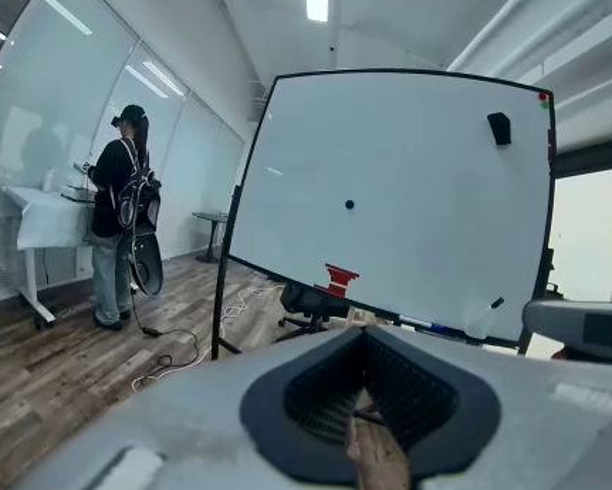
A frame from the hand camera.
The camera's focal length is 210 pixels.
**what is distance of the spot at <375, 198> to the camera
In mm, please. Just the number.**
661

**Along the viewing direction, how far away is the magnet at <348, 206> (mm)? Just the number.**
708

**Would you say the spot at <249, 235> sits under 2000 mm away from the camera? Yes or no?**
yes

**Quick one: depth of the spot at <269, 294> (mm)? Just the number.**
2557

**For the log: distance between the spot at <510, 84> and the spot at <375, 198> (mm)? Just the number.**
656

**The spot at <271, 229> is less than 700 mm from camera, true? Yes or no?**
no

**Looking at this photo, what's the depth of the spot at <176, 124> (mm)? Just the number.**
2411

